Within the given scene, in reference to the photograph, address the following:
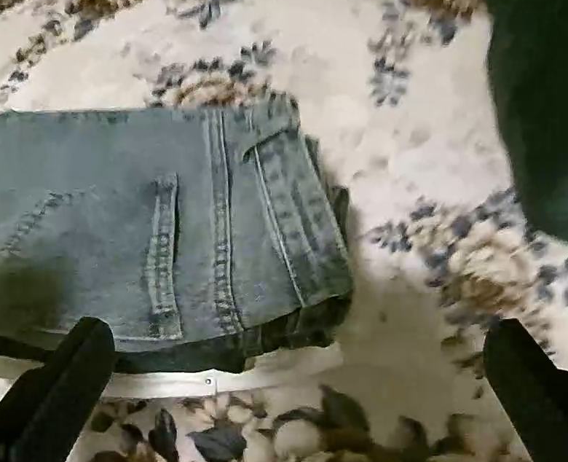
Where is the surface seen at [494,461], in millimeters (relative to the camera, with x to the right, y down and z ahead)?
(188, 215, 338)

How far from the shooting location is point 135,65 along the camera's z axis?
1.949ft

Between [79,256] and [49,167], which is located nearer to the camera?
[79,256]

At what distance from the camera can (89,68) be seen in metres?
0.598

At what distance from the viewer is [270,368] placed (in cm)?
32.5

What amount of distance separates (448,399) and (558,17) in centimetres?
43.0

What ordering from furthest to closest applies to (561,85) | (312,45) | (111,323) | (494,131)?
(312,45), (494,131), (561,85), (111,323)

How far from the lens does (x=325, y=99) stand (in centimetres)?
54.4

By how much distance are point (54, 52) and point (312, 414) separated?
0.655m

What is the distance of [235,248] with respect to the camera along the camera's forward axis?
0.273m

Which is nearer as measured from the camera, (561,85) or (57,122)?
(57,122)

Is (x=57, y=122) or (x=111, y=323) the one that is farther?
(x=57, y=122)

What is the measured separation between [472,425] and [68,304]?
348mm

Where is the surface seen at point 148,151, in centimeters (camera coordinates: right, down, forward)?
(-10.3, -5.9, 32.6)

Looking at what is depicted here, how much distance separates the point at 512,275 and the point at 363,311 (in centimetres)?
16.4

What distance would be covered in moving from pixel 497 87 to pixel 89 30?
635 mm

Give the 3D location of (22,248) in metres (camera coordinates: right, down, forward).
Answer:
(-0.182, 0.015, 0.276)

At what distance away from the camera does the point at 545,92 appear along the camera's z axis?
0.409m

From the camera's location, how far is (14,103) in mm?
577

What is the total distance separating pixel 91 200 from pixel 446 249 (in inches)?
13.42

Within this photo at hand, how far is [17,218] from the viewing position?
0.287 m

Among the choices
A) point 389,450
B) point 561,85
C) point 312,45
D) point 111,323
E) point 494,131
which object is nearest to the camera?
point 111,323

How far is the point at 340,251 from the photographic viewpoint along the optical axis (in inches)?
9.95
